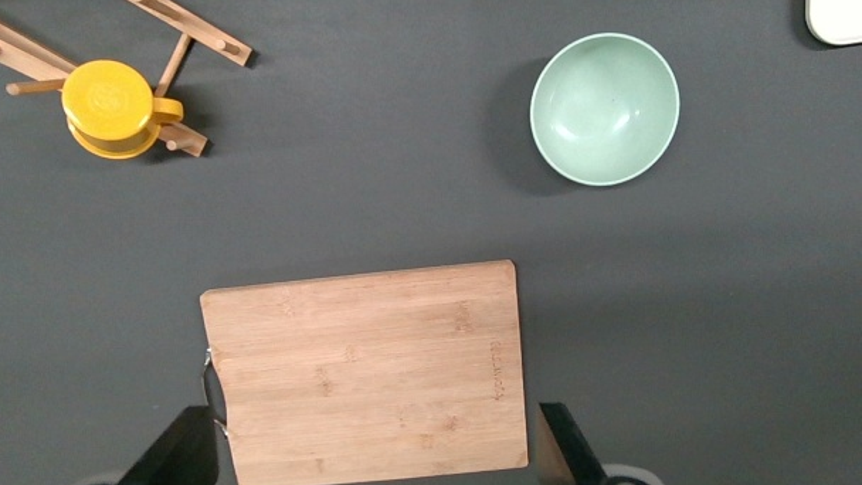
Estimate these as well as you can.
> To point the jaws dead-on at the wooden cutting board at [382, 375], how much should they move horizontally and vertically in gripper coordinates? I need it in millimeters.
left 23 mm; down 129 mm
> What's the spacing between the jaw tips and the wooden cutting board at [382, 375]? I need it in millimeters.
437 mm
